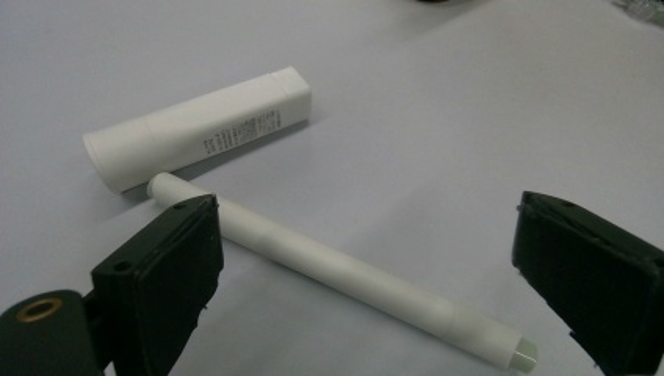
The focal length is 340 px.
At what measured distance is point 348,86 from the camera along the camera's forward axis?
0.181 meters

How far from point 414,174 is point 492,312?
0.063 m

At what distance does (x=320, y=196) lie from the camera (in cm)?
14.4

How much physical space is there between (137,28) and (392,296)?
20.1 centimetres

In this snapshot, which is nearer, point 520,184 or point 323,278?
point 323,278

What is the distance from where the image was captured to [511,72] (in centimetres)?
19.8

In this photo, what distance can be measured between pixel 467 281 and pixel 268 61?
148 mm

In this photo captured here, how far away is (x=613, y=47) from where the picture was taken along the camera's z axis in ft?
0.719

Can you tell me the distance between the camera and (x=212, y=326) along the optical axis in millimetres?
114

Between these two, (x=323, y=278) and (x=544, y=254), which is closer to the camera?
(x=544, y=254)

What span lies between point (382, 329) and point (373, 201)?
5.1 centimetres

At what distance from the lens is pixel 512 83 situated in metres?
0.193

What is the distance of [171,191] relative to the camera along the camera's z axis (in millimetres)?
128

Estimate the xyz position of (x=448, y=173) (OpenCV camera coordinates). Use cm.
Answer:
(5.3, -0.7, 15.5)

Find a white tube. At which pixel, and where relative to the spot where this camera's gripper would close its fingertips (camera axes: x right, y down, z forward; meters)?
(199,130), offset (-0.062, -0.030, 0.020)

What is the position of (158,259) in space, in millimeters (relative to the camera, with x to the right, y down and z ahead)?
(-32, 13, 63)

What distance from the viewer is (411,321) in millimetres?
113

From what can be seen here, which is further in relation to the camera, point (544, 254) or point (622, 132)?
point (622, 132)
